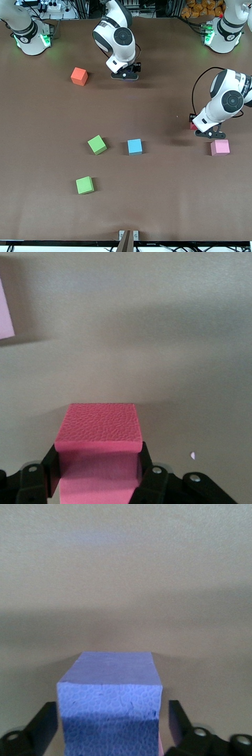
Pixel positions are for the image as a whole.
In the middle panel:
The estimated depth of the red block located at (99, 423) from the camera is 0.15 metres.
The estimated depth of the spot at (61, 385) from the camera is 0.18 metres.
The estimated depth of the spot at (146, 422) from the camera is 0.19 metres.
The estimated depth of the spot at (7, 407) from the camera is 0.18 metres.
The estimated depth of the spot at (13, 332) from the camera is 0.16 metres.
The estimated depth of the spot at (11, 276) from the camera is 0.15 metres.
